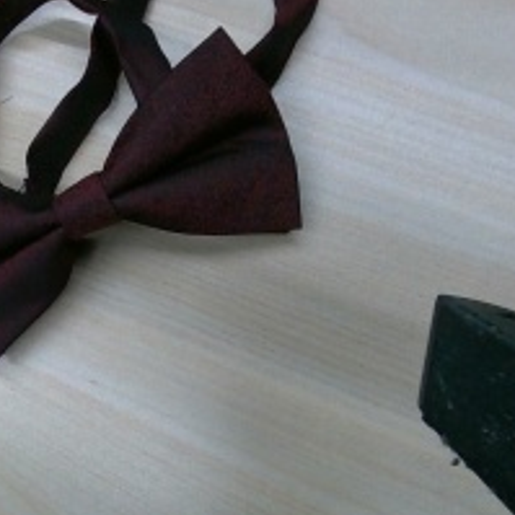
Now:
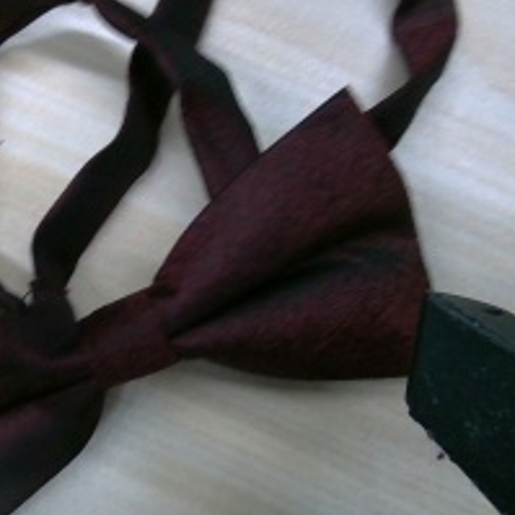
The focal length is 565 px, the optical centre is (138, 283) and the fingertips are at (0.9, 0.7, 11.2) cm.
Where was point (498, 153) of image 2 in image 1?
[352, 78]
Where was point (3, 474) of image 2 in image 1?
[4, 309]
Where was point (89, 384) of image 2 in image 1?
[58, 231]
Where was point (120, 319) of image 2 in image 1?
[80, 190]
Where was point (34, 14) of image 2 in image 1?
[32, 7]
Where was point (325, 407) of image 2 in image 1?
[234, 264]
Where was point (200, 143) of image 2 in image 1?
[134, 77]
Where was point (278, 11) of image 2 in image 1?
out of view
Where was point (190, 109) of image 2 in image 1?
[126, 56]
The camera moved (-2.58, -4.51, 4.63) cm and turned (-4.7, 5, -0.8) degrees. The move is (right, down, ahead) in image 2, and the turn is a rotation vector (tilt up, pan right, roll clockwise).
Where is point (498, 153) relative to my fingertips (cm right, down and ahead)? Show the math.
Match in image 1: (352, 78)
Lens distortion: small
Without the rotation = (352, 78) rotated by (4.7, -5, 0.8) degrees = (306, 33)
Parallax in x = 306 - 498 = -192 px
Pixels from centre = 306 - 138 = 168 px
Depth = (focal length * move right - pixels from centre * move ahead) / parallax = (565 * (-2.58) - 168 * 4.63) / (-192) = (-1457.7 - 777.84) / (-192) = -2235.54 / (-192) = 11.6 cm
Right of the camera = (x - centre x) * depth / focal length = (498 - 138) * 11.6 / 565 = 7.4 cm
Down from the camera = (y - centre y) * depth / focal length = (153 - 283) * 11.6 / 565 = -2.7 cm
From the fingertips = (right, down, depth) - fingertips = (7.4, -2.7, 11.6) - (0.9, 0.7, 11.2) = (6.5, -3.4, 0.4) cm
Is that point where the fingertips would close? no
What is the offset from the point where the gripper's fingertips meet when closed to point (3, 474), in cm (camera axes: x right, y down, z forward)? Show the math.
Match in image 1: (4, 309)
Lens distortion: small
Without the rotation = (4, 309) rotated by (4.7, -5, 0.8) degrees = (-49, 260)
Parallax in y = 260 - 474 = -214 px
Pixels from centre = 260 - 283 = -23 px
Depth = (focal length * move down - pixels from centre * move ahead) / parallax = (565 * (-4.51) - (-23) * 4.63) / (-214) = (-2548.15 - (-106.49)) / (-214) = -2441.66 / (-214) = 11.4 cm
Right of the camera = (x - centre x) * depth / focal length = (3 - 138) * 11.4 / 565 = -2.7 cm
Down from the camera = (y - centre y) * depth / focal length = (474 - 283) * 11.4 / 565 = 3.9 cm
From the fingertips = (right, down, depth) - fingertips = (-2.7, 3.9, 11.4) - (0.9, 0.7, 11.2) = (-3.6, 3.2, 0.2) cm
Is that point where the fingertips would close? no
